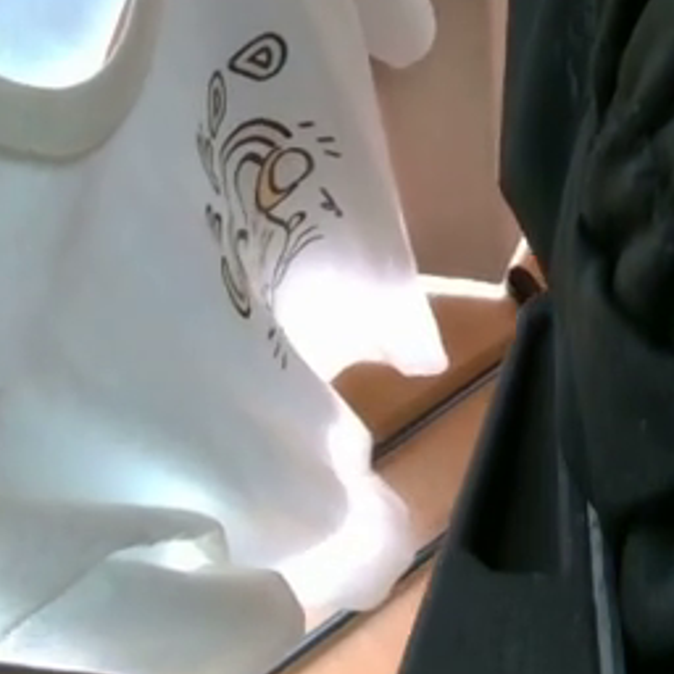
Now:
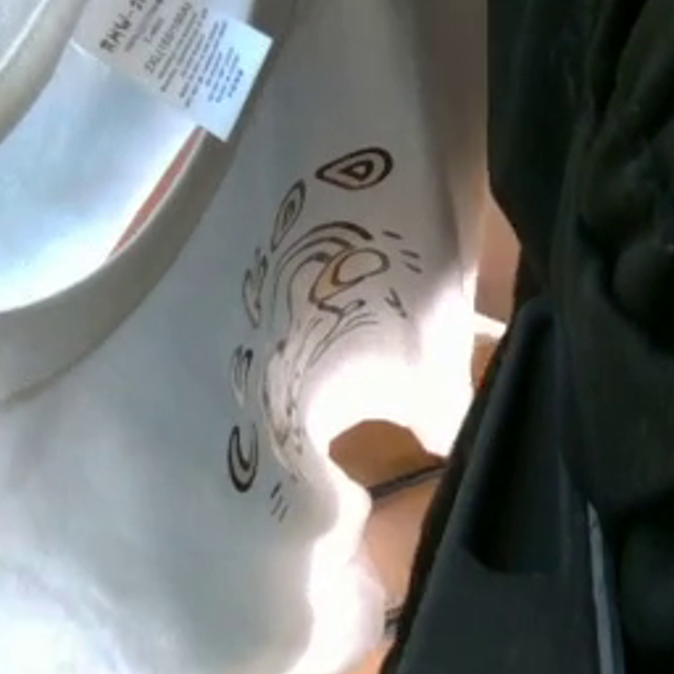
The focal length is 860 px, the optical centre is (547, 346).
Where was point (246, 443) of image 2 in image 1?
[236, 278]
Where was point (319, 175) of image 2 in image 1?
[231, 65]
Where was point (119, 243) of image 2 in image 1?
[103, 58]
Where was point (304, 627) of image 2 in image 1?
[331, 488]
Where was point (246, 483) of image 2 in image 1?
[244, 311]
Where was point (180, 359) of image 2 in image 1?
[166, 185]
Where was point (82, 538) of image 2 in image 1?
[134, 307]
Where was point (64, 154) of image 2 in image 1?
out of view
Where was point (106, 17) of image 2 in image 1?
out of view
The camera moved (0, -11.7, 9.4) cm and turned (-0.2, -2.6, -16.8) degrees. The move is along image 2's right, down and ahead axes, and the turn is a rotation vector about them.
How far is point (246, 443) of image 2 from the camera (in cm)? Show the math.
Match in image 1: (236, 278)
Lens distortion: small
Without the rotation = (236, 278) rotated by (0.2, 2.6, 16.8) degrees = (311, 196)
Disparity in y = 196 - 443 = -247 px
Pixels from centre = 196 - 346 = -150 px
Depth = (focal length · move down - pixels from centre · move ahead) / disparity = (860 · (-11.7) - (-150) · 9.4) / (-247) = (-10062 - (-1410)) / (-247) = -8652 / (-247) = 35.0 cm
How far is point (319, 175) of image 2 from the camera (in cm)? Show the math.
Match in image 1: (231, 65)
Lens distortion: small
Without the rotation = (231, 65) rotated by (0.2, 2.6, 16.8) degrees = (367, -7)
Disparity in y = -7 - 175 = -182 px
Pixels from centre = -7 - 346 = -353 px
Depth = (focal length · move down - pixels from centre · move ahead) / disparity = (860 · (-11.7) - (-353) · 9.4) / (-182) = (-10062 - (-3318.2)) / (-182) = -6743.8 / (-182) = 37.1 cm
